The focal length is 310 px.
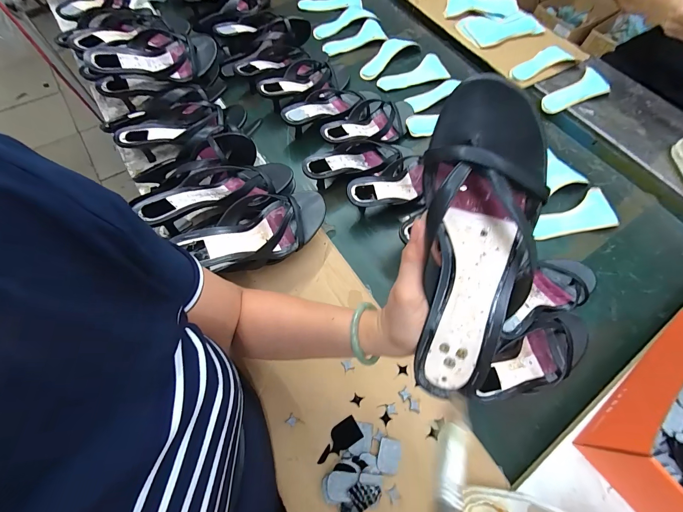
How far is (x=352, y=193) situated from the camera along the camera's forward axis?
1.746 ft

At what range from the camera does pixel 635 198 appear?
2.036 feet

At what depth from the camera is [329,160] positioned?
1.879 ft

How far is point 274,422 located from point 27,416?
1.012 ft

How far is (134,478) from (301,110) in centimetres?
62.0

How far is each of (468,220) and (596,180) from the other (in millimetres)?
578

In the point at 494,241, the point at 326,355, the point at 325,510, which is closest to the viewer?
the point at 494,241

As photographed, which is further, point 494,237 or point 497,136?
point 494,237

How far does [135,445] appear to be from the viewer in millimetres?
185

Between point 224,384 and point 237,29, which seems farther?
point 237,29

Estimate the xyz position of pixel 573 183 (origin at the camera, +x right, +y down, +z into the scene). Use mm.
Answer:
(460, -144, 608)

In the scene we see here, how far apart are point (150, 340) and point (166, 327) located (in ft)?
0.04

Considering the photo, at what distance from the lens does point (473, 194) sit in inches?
9.78

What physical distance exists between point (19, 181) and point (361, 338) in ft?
0.83

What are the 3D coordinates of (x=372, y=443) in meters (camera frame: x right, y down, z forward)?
(0.041, 0.244, 0.399)

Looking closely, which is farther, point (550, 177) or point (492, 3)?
point (492, 3)

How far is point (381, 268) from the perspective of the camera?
55.5 cm

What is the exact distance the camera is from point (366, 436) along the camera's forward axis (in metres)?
0.40

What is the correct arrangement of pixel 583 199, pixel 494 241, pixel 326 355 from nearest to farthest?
pixel 494 241 → pixel 326 355 → pixel 583 199

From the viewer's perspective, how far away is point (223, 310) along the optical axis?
321 millimetres

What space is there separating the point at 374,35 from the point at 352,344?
852mm

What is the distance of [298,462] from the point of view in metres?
0.40

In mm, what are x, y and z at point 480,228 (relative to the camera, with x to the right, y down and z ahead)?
(115, -23, 254)
